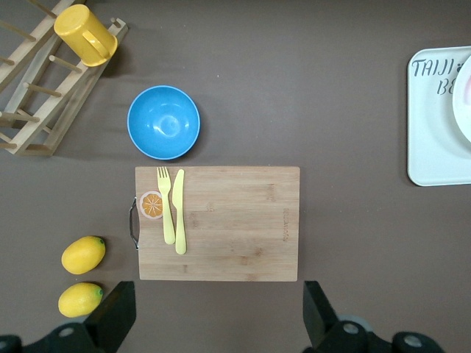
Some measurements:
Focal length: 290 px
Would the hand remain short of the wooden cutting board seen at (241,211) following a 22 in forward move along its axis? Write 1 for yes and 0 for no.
0
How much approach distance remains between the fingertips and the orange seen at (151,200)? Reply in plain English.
To be level with the orange seen at (151,200), the gripper must still advance 16.1 in.
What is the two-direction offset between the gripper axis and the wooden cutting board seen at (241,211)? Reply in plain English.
The alignment correction needed for the wooden cutting board seen at (241,211) in the gripper's own frame is 0.6 in right and 1.5 in down.
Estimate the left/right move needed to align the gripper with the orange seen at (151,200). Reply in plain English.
The TCP must translate sideways to align with the orange seen at (151,200), by 6.5 in left.
